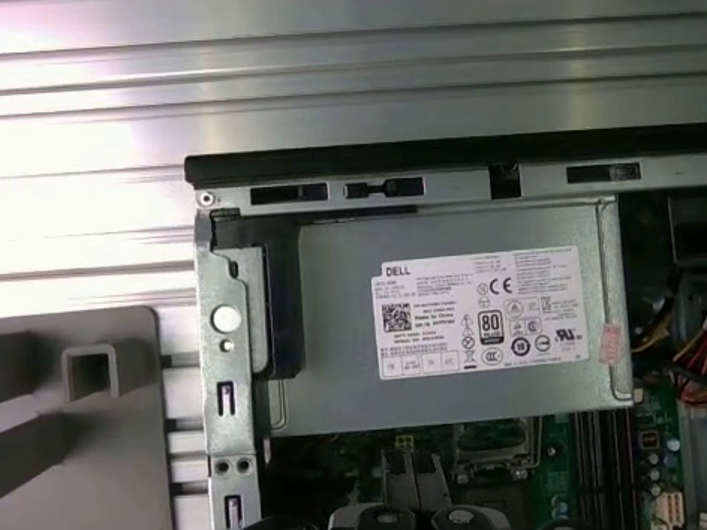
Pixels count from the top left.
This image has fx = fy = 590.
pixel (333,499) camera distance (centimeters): 35.0
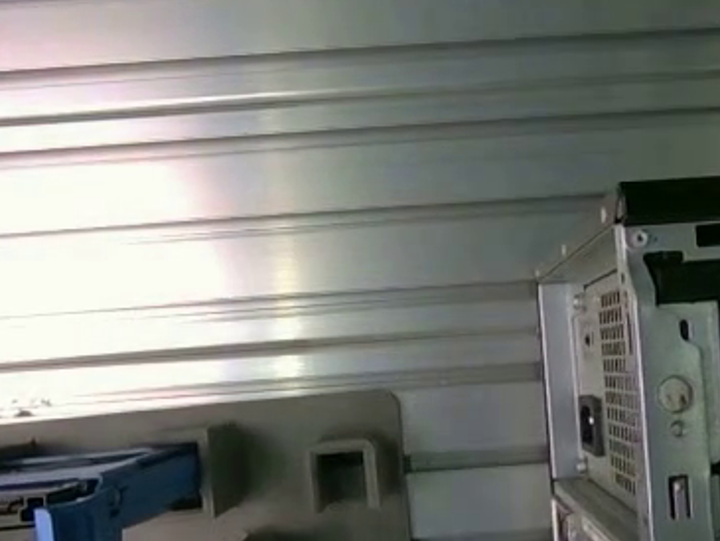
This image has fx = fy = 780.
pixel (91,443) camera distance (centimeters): 37.5
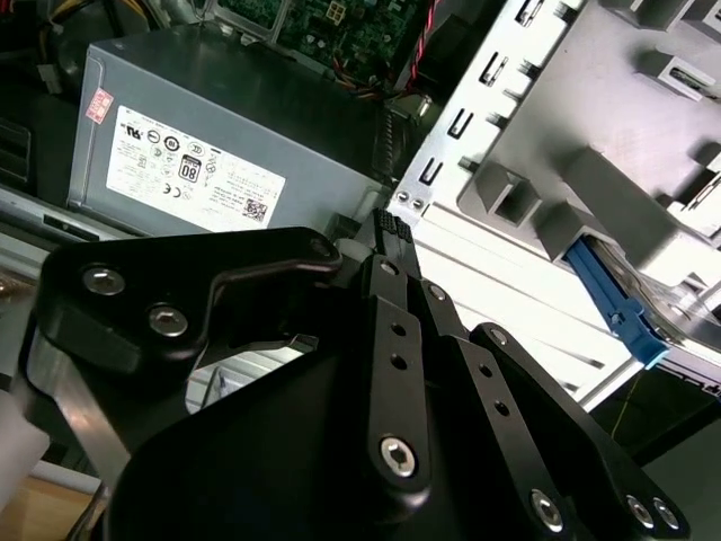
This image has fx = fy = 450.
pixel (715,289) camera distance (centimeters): 40.7
